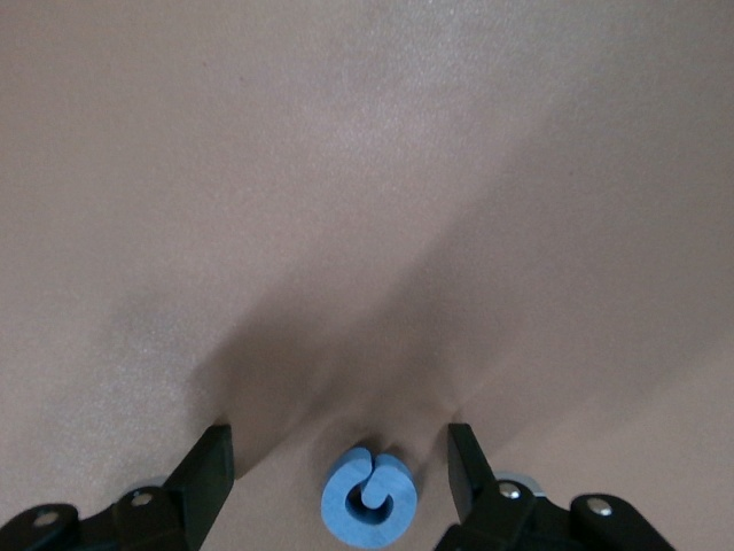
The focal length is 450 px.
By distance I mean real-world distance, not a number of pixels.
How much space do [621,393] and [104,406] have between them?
6.91 inches

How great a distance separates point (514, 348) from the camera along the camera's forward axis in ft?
0.49

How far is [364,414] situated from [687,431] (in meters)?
0.11

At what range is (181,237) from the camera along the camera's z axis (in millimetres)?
141

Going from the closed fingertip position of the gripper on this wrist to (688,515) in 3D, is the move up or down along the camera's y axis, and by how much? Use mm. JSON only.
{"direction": "down", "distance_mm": 26}

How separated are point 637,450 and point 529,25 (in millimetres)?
147

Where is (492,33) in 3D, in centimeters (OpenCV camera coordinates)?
(3.8, -7.5, 13.6)

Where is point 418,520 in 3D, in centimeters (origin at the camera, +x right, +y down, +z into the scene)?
(1.7, 8.6, 15.6)

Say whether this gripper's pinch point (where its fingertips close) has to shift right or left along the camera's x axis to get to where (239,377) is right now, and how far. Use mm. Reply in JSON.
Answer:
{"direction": "left", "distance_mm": 33}

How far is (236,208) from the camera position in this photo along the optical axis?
0.14 metres

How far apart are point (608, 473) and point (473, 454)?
0.206ft

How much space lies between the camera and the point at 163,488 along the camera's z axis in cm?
11.3

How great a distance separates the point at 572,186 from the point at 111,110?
147 millimetres

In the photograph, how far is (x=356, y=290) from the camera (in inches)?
5.70

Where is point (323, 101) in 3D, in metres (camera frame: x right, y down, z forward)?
(-0.014, -0.054, 0.137)

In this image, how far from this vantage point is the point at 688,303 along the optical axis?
0.485ft

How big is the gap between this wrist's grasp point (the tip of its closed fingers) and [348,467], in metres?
0.02

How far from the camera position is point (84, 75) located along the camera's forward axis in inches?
5.30

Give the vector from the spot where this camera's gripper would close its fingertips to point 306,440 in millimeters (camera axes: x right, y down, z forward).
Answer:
(-11, -4, -13)

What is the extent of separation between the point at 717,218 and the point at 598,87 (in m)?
0.06

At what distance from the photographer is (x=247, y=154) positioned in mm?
139

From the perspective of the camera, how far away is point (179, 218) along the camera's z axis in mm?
141
